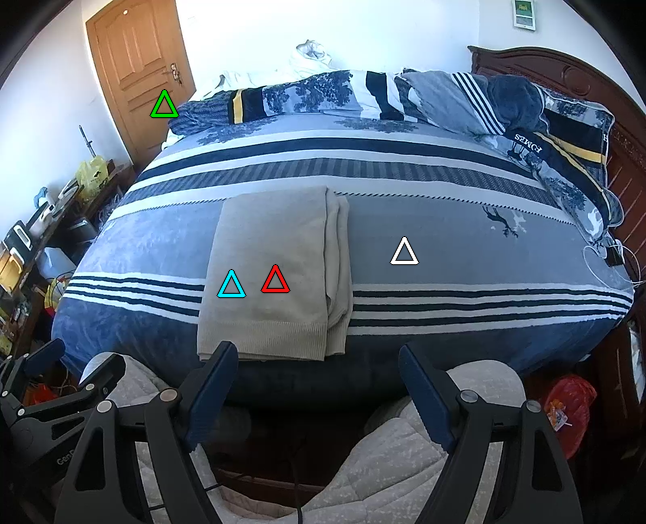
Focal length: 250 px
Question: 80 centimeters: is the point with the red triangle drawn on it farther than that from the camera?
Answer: no

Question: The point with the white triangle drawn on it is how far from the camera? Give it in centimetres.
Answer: 42.9 centimeters

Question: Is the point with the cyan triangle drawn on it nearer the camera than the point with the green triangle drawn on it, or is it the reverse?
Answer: the point with the cyan triangle drawn on it

